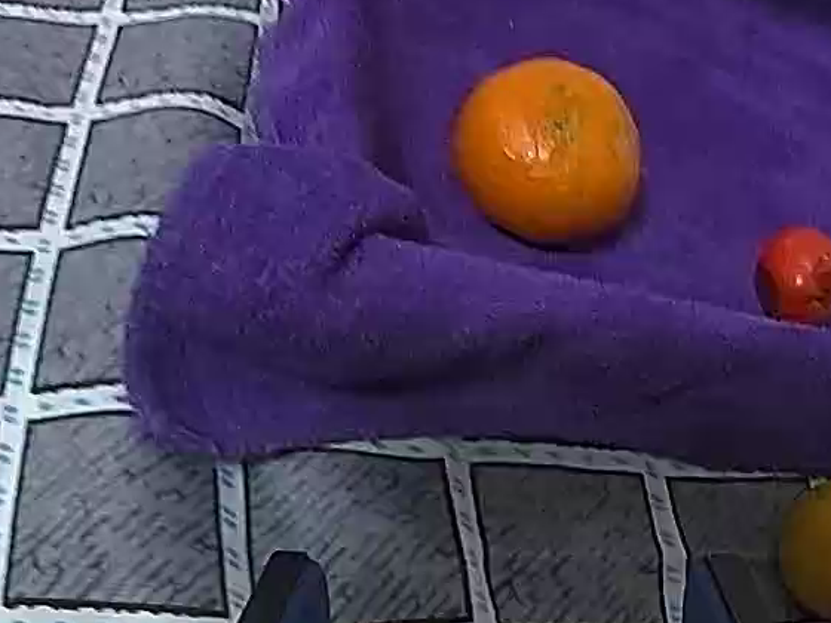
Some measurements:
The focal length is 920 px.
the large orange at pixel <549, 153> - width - 4 centimeters.
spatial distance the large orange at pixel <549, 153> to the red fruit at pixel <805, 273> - 7 centimeters.
